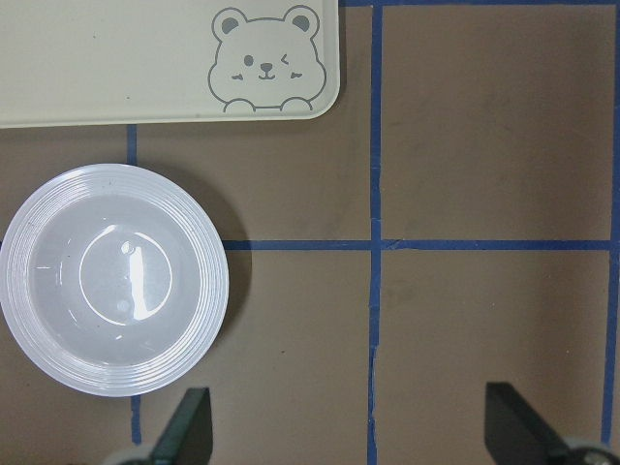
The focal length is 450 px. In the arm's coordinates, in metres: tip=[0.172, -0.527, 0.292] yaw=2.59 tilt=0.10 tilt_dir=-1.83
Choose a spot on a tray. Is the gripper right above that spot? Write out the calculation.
Tray: at (84, 62)
Going straight down, the gripper lands at: (334, 292)
Offset right in the image ~ -0.241 m
Offset up in the image ~ 0.232 m
Image right, in the arm's axes = (cos(yaw), sin(yaw)) = (cos(2.59), sin(2.59)) = (-0.852, 0.524)
Image up, in the arm's axes = (-sin(yaw), cos(yaw)) = (-0.524, -0.852)
Move = offset right * image right + offset up * image up = -0.241 * (-0.852, 0.524) + 0.232 * (-0.524, -0.852) = (0.084, -0.324) m
New position = tip + move = (0.172, -0.527) + (0.084, -0.324) = (0.256, -0.851) m
Length of the move = sqrt(0.084**2 + (-0.324)**2) = 0.335 m
Lined up (within 0.02 m)? 0.335 >= 0.02, so no
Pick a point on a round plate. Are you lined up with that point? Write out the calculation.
Round plate: at (114, 271)
Going straight down, the gripper lands at: (334, 292)
Offset right in the image ~ -0.219 m
Offset up in the image ~ 0.025 m
Image right, in the arm's axes = (cos(yaw), sin(yaw)) = (cos(2.59), sin(2.59)) = (-0.852, 0.524)
Image up, in the arm's axes = (-sin(yaw), cos(yaw)) = (-0.524, -0.852)
Move = offset right * image right + offset up * image up = -0.219 * (-0.852, 0.524) + 0.025 * (-0.524, -0.852) = (0.173, -0.136) m
New position = tip + move = (0.172, -0.527) + (0.173, -0.136) = (0.345, -0.663) m
Length of the move = sqrt(0.173**2 + (-0.136)**2) = 0.220 m
Lined up (within 0.02 m)? 0.220 >= 0.02, so no
